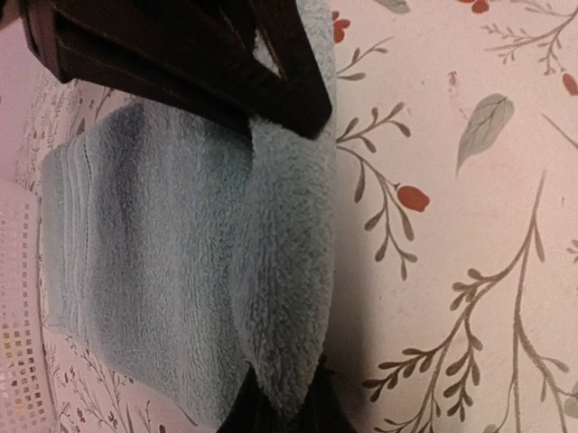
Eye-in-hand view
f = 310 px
(1) What's the camera's distance to pixel (145, 271)?
Solution: 5.6 in
(2) Need depth of pixel (167, 269) from the camera.
Solution: 5.2 in
(3) I'd like to know which is nearer the camera: pixel (138, 205) or pixel (279, 124).
Solution: Pixel (279, 124)
(4) Has pixel (92, 206) got more than 3 in of space between it and the camera? Write 1 for yes and 0 for no.
Solution: 1
(5) Estimate how far pixel (138, 205) lies from pixel (145, 271) in the physical scene.
Solution: 1.3 in
(6) What's the depth to pixel (415, 362)?
Solution: 3.3 in
(7) Tell me how far into the scene pixel (546, 283) sits, measured from the camera.
Solution: 2.6 in
(8) Based on this photo, what's the distance between pixel (415, 362) and pixel (546, 283)?
Solution: 1.9 in
